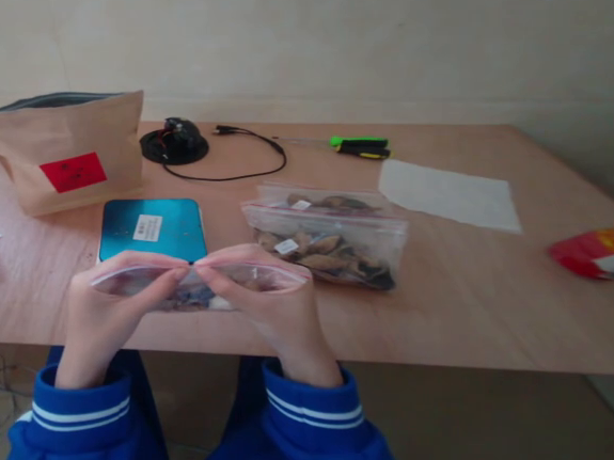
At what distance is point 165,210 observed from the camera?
1.394 feet

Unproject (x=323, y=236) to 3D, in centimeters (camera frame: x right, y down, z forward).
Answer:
(1.6, 0.9, 44.3)

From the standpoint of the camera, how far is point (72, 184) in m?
0.344

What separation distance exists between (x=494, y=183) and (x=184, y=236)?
1.664 ft

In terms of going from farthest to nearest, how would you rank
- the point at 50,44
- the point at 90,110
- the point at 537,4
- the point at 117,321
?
1. the point at 537,4
2. the point at 50,44
3. the point at 90,110
4. the point at 117,321

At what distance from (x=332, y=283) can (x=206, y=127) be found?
41.0cm

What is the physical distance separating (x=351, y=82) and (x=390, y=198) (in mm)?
276

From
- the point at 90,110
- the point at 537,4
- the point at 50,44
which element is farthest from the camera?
the point at 537,4

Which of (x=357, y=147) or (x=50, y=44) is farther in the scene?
(x=357, y=147)

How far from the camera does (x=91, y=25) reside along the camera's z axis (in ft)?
1.261

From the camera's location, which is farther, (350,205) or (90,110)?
(350,205)

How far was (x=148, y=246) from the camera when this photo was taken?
38.2cm

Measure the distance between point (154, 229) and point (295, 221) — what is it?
0.171 meters

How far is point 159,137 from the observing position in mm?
537

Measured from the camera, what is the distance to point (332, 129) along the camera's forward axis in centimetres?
69.7

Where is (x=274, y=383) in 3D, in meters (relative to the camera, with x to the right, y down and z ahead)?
(-0.029, 0.157, 0.304)

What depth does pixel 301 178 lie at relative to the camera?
1.908ft

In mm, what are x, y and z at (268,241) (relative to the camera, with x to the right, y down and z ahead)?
(-43, 20, 434)

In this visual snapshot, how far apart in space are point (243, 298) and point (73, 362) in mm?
135

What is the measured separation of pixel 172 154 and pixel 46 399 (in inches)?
17.93

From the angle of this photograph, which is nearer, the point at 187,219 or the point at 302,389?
the point at 302,389

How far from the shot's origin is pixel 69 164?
0.310 meters

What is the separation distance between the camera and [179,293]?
0.941 feet
